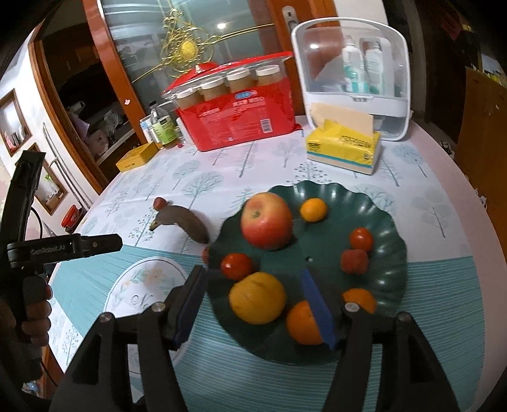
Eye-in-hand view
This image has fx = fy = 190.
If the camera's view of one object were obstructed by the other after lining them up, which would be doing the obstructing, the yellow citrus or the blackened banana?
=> the yellow citrus
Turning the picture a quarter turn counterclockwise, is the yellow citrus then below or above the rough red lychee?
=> below
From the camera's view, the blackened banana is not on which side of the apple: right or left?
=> right
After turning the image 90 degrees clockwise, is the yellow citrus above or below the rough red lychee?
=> above
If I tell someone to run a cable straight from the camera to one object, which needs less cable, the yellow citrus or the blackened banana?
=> the yellow citrus
